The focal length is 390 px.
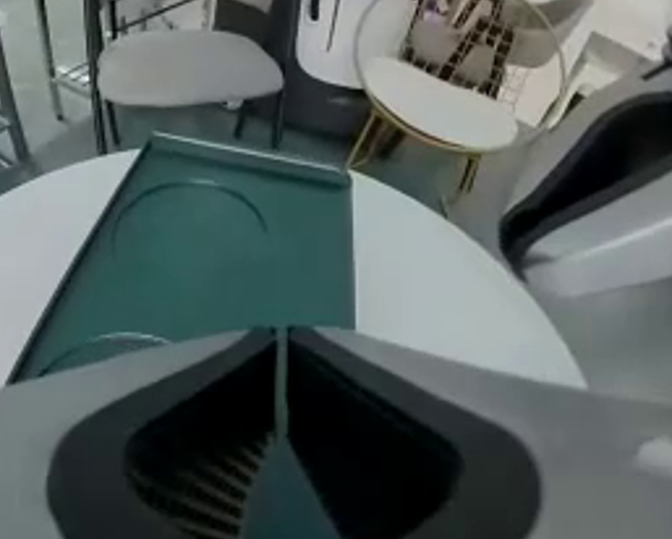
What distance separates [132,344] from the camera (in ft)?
0.541

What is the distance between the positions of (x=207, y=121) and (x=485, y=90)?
100.2 cm

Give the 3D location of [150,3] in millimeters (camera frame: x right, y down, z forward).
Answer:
(-757, -1040, 1233)

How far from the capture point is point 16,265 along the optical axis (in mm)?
234

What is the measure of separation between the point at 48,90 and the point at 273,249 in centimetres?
204.1

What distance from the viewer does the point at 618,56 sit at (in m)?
1.778

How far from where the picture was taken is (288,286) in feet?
0.671

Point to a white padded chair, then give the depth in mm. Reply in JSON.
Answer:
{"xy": [184, 37], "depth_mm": 872}

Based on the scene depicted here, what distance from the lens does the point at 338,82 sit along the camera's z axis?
1230 millimetres

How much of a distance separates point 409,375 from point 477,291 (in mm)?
264

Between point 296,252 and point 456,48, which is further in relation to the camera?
point 456,48

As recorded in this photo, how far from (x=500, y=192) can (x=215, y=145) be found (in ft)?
5.220

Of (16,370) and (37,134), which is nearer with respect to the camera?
(16,370)

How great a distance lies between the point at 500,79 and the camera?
110.9 cm

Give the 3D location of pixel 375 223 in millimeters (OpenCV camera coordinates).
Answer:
(35, -39, 351)

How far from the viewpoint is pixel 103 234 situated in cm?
18.7

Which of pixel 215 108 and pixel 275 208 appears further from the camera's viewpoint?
pixel 215 108

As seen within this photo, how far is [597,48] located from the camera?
179.7cm
